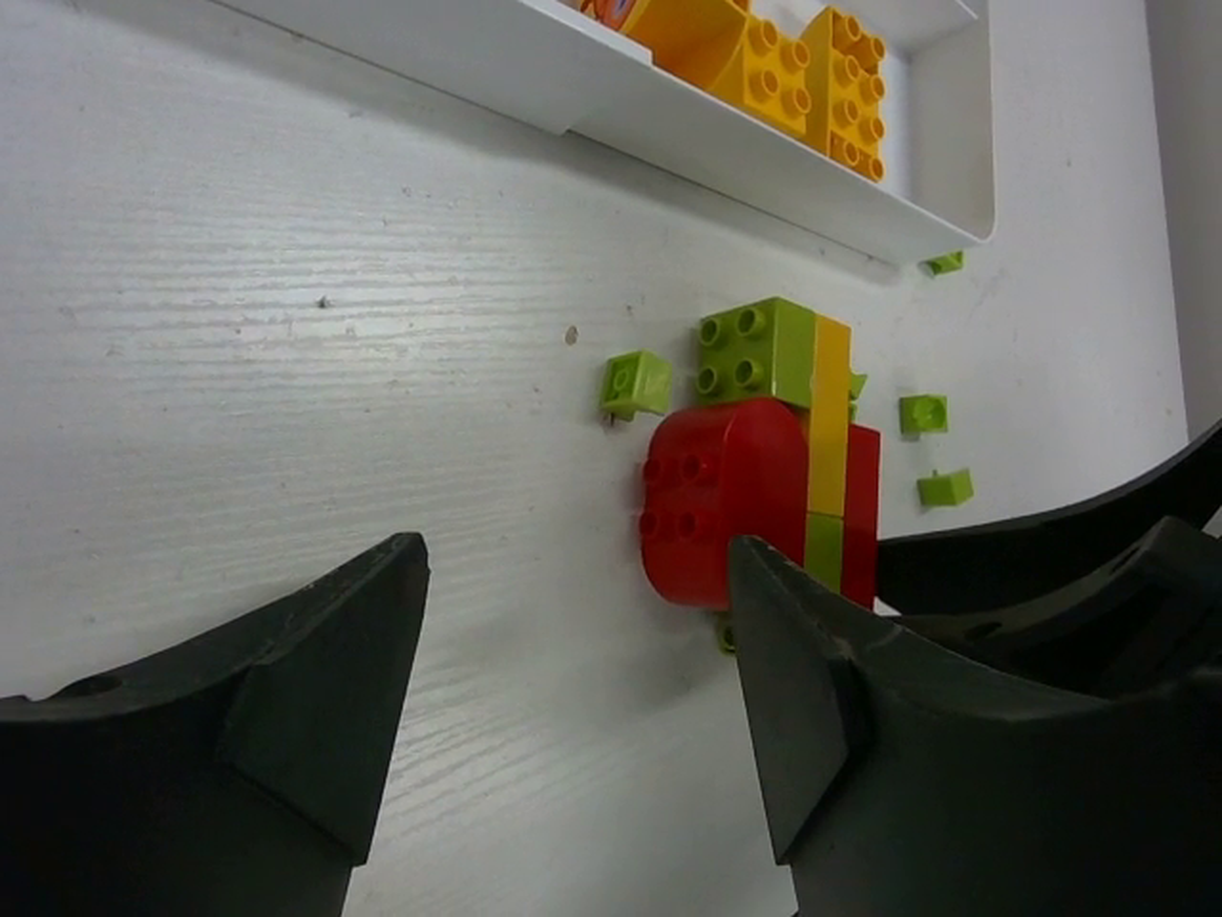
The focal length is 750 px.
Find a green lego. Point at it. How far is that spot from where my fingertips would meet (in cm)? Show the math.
Where the fingertips would meet: pixel (585, 550), depth ≈ 14.9 cm
Green lego: pixel (634, 383), depth ≈ 21.2 cm
Forward = object depth − fingertip depth = 21.2 − 14.9 = 6.3 cm
Right of the fingertips ≈ 1.1 cm
Down from the fingertips ≈ -4.1 cm
Distance = √(forward² + right² + down²) = √(6.3² + 1.1² + (-4.1)²) = 7.6 cm
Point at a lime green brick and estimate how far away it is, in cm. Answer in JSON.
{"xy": [825, 530], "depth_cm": 23.4}
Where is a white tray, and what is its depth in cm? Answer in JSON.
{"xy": [531, 62], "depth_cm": 18.1}
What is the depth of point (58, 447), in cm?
14.2
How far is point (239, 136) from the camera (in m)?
0.164
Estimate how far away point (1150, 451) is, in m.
0.514
